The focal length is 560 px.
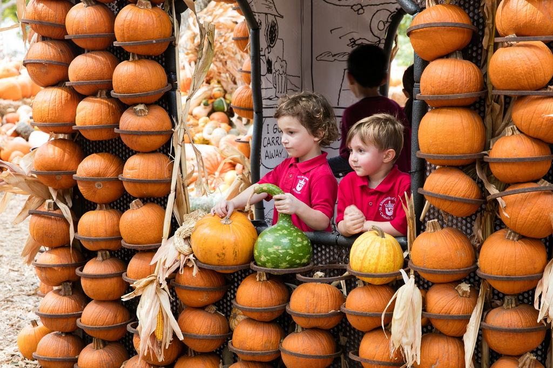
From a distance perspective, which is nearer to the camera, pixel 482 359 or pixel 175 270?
pixel 482 359

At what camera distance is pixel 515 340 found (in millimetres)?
2383

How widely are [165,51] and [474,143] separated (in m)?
1.84

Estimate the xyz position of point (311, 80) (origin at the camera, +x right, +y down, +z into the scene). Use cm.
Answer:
(32, -95, 509)

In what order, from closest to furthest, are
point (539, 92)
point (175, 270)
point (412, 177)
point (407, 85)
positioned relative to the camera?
point (539, 92), point (412, 177), point (175, 270), point (407, 85)

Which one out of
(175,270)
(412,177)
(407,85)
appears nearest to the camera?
(412,177)

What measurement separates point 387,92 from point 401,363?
3376mm

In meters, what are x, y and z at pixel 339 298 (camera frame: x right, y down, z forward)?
(0.32, 0.57, 2.78)

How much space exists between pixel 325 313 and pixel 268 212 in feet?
7.15

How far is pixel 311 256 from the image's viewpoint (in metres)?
2.91

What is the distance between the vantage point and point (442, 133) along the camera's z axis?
242 centimetres

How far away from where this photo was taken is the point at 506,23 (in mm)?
2266

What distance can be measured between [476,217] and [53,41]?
2648mm

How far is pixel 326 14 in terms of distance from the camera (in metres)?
4.99

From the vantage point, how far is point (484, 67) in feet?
8.14

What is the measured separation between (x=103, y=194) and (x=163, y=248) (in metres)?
0.51

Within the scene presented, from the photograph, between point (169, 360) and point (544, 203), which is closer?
point (544, 203)

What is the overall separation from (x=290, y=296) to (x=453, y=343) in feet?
2.94

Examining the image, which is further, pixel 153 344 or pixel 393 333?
pixel 153 344

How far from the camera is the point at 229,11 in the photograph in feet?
27.3

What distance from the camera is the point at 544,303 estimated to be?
2.31m

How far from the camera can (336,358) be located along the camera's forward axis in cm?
300

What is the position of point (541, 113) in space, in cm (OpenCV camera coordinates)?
(107, -28, 223)
